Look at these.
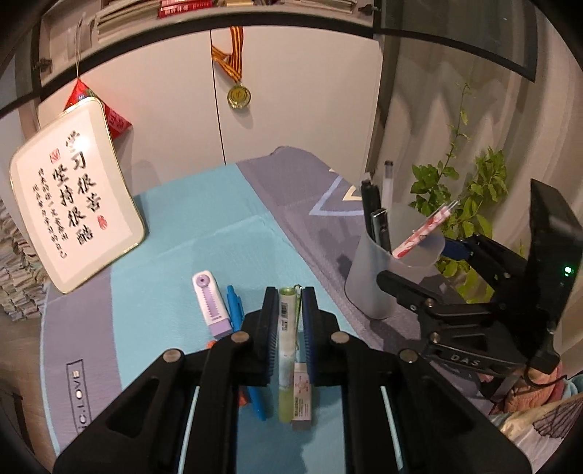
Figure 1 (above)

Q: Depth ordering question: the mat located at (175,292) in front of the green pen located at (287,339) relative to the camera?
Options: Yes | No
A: No
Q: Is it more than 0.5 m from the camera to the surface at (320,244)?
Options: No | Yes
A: No
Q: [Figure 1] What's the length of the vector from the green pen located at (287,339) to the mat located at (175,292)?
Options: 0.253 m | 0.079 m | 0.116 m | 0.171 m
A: 0.171 m
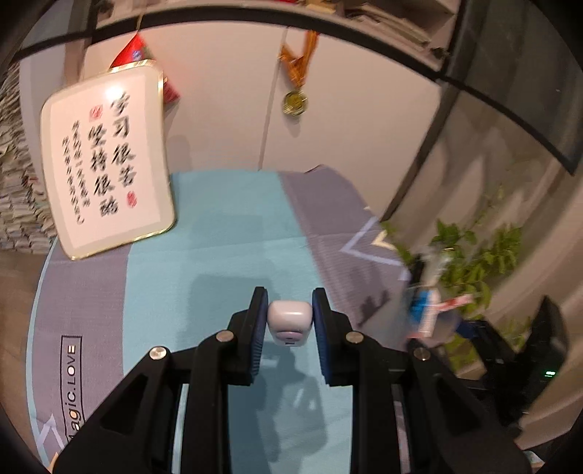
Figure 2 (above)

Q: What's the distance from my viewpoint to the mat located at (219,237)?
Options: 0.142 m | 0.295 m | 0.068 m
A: 0.295 m
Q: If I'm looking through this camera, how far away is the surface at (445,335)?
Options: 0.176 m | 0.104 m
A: 0.176 m
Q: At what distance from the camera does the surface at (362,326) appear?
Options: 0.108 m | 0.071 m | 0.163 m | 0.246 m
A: 0.246 m
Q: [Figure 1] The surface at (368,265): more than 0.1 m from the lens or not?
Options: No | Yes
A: Yes
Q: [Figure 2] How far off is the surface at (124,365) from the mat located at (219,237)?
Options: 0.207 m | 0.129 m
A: 0.207 m
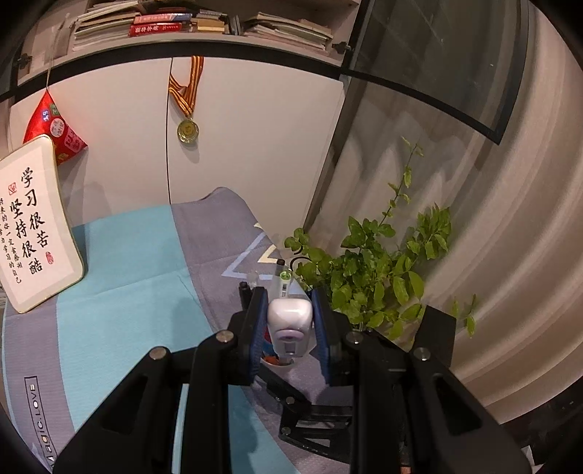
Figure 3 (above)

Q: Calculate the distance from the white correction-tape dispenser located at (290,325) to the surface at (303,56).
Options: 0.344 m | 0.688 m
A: 0.688 m
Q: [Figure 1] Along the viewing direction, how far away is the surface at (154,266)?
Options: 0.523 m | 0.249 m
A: 0.249 m
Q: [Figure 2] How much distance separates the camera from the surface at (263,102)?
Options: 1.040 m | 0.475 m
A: 0.475 m
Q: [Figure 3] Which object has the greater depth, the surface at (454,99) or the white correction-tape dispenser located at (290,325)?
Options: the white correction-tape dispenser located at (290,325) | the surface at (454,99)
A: the surface at (454,99)
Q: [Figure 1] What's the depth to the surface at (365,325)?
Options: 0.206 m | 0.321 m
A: 0.206 m
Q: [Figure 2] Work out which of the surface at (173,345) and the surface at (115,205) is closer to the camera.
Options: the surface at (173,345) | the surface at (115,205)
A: the surface at (173,345)
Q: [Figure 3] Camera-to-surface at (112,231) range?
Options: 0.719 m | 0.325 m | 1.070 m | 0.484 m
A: 0.325 m
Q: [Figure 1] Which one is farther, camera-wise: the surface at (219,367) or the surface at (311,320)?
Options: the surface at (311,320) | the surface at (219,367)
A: the surface at (311,320)
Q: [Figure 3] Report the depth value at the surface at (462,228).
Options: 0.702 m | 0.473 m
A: 0.473 m
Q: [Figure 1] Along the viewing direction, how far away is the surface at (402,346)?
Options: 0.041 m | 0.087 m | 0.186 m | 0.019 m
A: 0.186 m
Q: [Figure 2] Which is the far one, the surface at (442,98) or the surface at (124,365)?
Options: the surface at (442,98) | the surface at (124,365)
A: the surface at (442,98)
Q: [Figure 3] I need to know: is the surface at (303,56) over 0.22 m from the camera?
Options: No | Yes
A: Yes
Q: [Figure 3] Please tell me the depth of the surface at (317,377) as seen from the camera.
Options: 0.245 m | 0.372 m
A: 0.245 m
